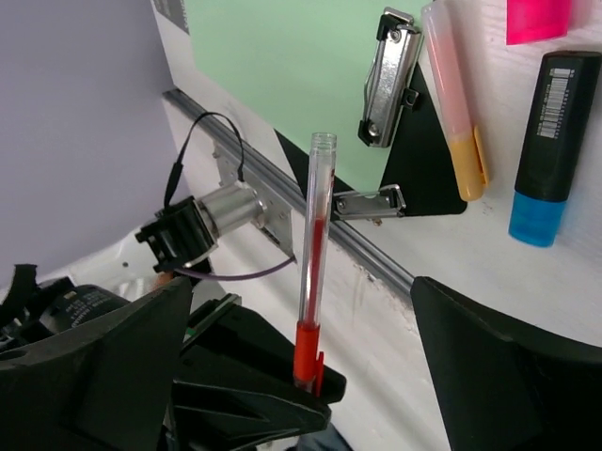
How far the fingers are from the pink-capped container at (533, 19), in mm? It measures 158 mm.
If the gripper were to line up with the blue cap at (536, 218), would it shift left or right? Going by the photo, right.
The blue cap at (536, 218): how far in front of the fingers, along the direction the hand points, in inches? About 2.4 in along the axis.
